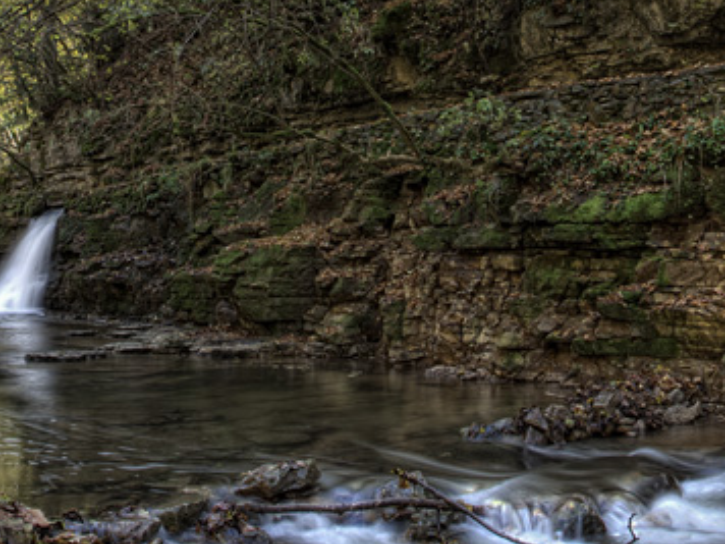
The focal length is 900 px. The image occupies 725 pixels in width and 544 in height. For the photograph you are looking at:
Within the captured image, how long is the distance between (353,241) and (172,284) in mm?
3648

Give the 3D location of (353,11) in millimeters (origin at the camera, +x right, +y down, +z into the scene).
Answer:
(-173, -3324, 11744)

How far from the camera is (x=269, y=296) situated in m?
13.9

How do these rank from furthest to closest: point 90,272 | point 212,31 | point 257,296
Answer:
point 90,272
point 257,296
point 212,31

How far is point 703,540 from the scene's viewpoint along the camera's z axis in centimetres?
642

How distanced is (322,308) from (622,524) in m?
7.44

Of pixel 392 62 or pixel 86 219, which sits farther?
pixel 86 219

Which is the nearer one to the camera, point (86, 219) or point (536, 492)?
point (536, 492)

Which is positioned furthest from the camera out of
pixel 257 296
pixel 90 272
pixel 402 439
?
pixel 90 272

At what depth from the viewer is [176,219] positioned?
55.4 feet

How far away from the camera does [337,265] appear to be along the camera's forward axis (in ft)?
45.0

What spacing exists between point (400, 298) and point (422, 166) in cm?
201

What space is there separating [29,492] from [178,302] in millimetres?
9495

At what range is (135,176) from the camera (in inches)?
705

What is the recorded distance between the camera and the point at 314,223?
575 inches

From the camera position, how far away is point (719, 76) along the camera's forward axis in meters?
12.2

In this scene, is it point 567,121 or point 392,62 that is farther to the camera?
point 392,62

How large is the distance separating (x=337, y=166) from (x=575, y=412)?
6.82 metres

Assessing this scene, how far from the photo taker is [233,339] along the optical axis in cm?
1362

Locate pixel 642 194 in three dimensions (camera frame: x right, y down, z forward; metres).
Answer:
(2.95, -0.89, 11.23)

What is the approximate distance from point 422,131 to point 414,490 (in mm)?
8234

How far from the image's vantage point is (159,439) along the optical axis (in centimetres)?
810

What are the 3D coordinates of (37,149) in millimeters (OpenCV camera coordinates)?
(-7821, -2964, 20709)
